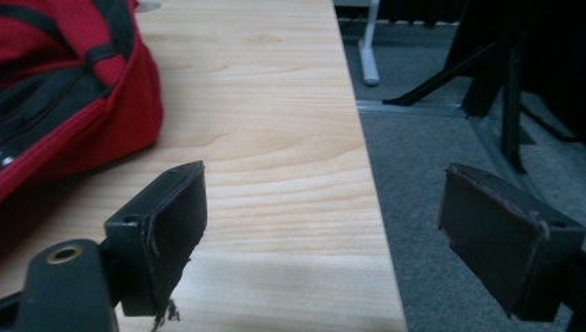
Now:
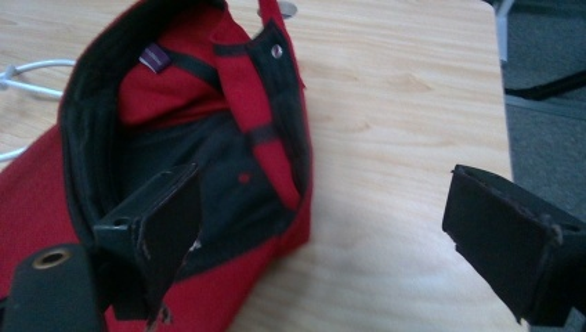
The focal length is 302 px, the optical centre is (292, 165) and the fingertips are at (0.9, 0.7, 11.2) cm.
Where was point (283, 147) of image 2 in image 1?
[124, 58]
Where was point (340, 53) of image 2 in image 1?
[201, 27]
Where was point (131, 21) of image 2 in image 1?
out of view
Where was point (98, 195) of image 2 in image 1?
out of view
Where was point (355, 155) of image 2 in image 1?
[214, 85]
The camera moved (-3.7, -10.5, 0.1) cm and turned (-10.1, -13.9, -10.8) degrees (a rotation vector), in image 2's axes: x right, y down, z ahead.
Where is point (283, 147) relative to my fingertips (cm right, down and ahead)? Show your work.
Same point in image 1: (124, 58)
Lens distortion: small
Corrected for the turn = (124, 58) rotated by (10.1, 13.9, 10.8) degrees = (227, -17)
Shift in y = -17 - 147 = -164 px
Pixels from centre = -17 - 165 = -182 px
Depth = (focal length * move down - pixels from centre * move ahead) / shift = (302 * (-10.5) - (-182) * 0.1) / (-164) = (-3171 - (-18.2)) / (-164) = -3152.8 / (-164) = 19.2 cm
Right of the camera = (x - centre x) * depth / focal length = (283 - 292) * 19.2 / 302 = -0.6 cm
Down from the camera = (y - centre y) * depth / focal length = (147 - 165) * 19.2 / 302 = -1.1 cm
From the fingertips = (right, down, depth) - fingertips = (-0.6, -1.1, 19.2) - (0.9, 0.7, 11.2) = (-1.5, -1.8, 8.0) cm
If I closed now, would that point be between the fingertips? no
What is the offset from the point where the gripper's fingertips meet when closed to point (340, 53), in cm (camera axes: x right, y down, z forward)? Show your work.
Same point in image 1: (201, 27)
Lens distortion: small
Corrected for the turn = (201, 27) rotated by (10.1, 13.9, 10.8) degrees = (305, -47)
Shift in y = -47 - 53 = -100 px
Pixels from centre = -47 - 165 = -212 px
Depth = (focal length * move down - pixels from centre * move ahead) / shift = (302 * (-10.5) - (-212) * 0.1) / (-100) = (-3171 - (-21.2)) / (-100) = -3149.8 / (-100) = 31.5 cm
Right of the camera ~ 5.1 cm
Down from the camera ~ -11.8 cm
From the fingertips = (right, down, depth) - fingertips = (5.1, -11.8, 31.5) - (0.9, 0.7, 11.2) = (4.2, -12.5, 20.3) cm
If I closed now, would that point be between the fingertips? no
